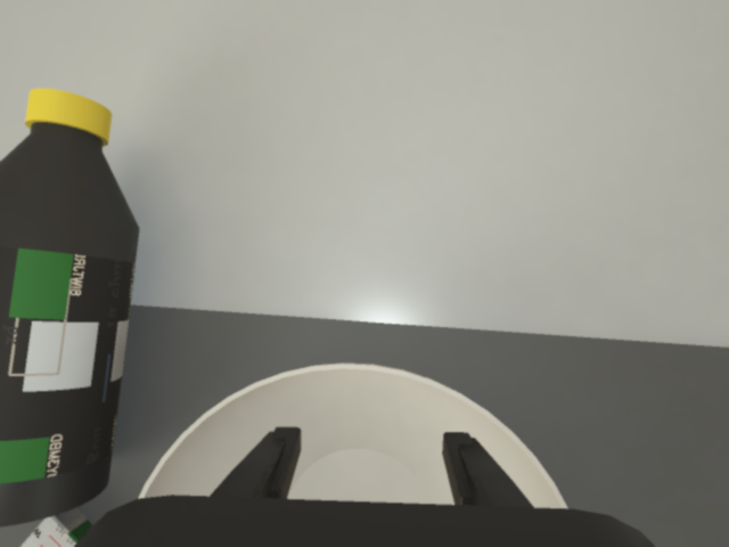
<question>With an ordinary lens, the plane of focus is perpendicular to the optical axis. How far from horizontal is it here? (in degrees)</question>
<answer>Approximately 5 deg.</answer>
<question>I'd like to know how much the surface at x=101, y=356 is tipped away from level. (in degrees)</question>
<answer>Approximately 80 deg.</answer>
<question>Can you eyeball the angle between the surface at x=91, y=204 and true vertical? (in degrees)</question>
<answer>Approximately 25 deg.</answer>
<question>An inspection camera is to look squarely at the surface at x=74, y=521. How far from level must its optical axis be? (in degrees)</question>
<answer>Approximately 0 deg.</answer>
